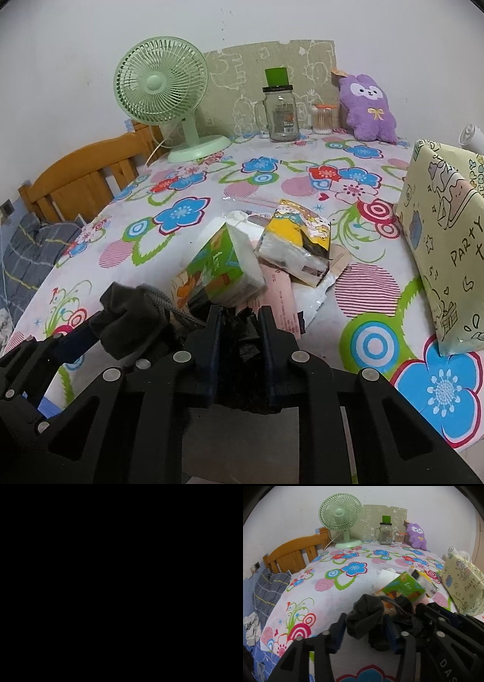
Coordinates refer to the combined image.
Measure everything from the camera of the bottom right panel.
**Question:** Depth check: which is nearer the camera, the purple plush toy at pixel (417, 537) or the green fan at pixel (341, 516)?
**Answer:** The green fan.

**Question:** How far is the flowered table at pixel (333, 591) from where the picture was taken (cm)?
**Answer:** 20.1 centimeters.

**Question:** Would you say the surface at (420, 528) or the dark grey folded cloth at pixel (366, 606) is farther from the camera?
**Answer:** The surface at (420, 528).

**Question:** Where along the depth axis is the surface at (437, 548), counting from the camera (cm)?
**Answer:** 57.2 centimeters.

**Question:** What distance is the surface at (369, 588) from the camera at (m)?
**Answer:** 0.205 meters.

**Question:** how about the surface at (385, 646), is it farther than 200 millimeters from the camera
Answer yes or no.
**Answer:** No.

